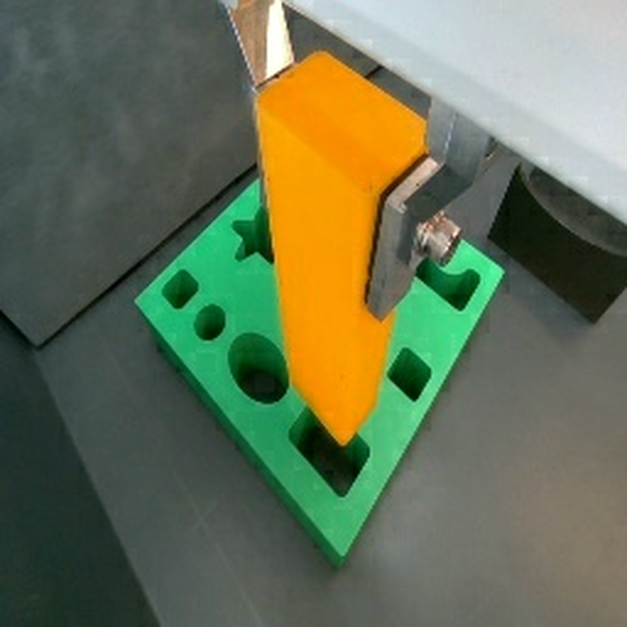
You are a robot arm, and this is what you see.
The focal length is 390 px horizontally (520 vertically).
(1) Say which is more distant from the camera: the spot at column 557, row 522 or the spot at column 346, row 424.
Solution: spot at column 557, row 522
(2) What's the length of the vector from the spot at column 557, row 522 to the spot at column 275, row 180 in cm? Number only.
Solution: 30.2
(3) I'm wondering how far the spot at column 175, row 562 is from the spot at column 108, row 429. (in cm) Number only.
Solution: 10.8
(4) I need to know which is nearer the camera, the spot at column 175, row 562 or the spot at column 108, row 429.
Solution: spot at column 175, row 562
(5) Is the spot at column 45, row 483 or is the spot at column 275, row 180 the farther one from the camera?
Solution: spot at column 45, row 483
(6) Please report the distance between the lens and the spot at column 165, row 180. (in cm) Number only.
Solution: 41.1
(7) From the spot at column 346, row 424, how far is the spot at column 165, row 180 in cm? Number only.
Solution: 30.7
